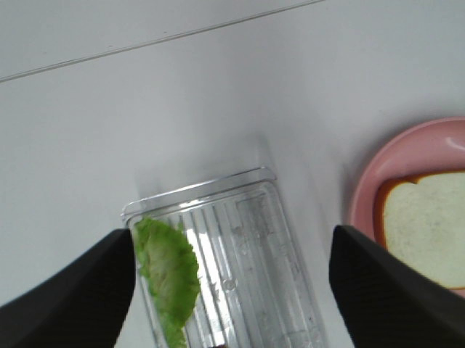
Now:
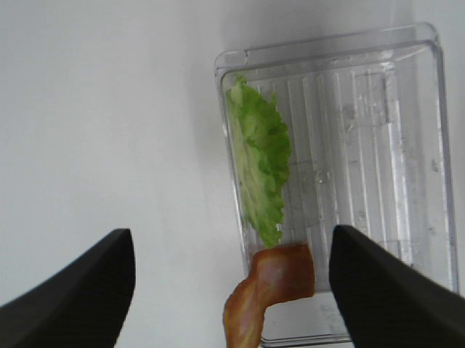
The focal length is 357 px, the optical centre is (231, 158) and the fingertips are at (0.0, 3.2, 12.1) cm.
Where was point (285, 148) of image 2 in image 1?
[193, 265]
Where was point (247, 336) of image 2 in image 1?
out of view
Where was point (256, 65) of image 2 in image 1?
[154, 208]
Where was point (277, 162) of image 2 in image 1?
[188, 277]
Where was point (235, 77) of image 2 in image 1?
[141, 217]
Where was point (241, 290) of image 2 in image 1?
out of view
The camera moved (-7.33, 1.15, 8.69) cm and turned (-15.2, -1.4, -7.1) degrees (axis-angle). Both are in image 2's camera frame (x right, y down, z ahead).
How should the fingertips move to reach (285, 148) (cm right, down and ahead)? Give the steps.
In image 1: (193, 265)
Lens distortion: small
Corrected for the turn = (193, 265) rotated by (15.2, 1.4, 7.1) degrees = (197, 163)
Shift in x = 197 - 285 = -88 px
Pixels from centre = 197 - 231 = -34 px
Depth = (focal length × move right - pixels from centre × move ahead) / shift = (357 × (-7.33) - (-34) × 8.69) / (-88) = (-2616.81 - (-295.46)) / (-88) = -2321.35 / (-88) = 26.4 cm
Right of the camera = (x - centre x) × depth / focal length = (285 - 231) × 26.4 / 357 = 4.0 cm
Down from the camera = (y - centre y) × depth / focal length = (148 - 158) × 26.4 / 357 = -0.7 cm
Offset = (right, down, depth) - fingertips = (4.0, -0.7, 26.4) - (0.0, 3.2, 12.1) = (4.0, -3.9, 14.3) cm
Is that point where the fingertips would close? no
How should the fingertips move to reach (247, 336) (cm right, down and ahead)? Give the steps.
In image 1: out of view, so can't triangulate
Depth ≈ 20.8 cm
Right of the camera = (x - centre x) × depth / focal length = (247 - 231) × 20.8 / 357 = 0.9 cm
Down from the camera = (y - centre y) × depth / focal length = (336 - 158) × 20.8 / 357 = 10.4 cm
Offset = (right, down, depth) - fingertips = (0.9, 10.4, 20.8) - (0.0, 3.2, 12.1) = (0.9, 7.2, 8.7) cm
Is that point where the fingertips would close? no
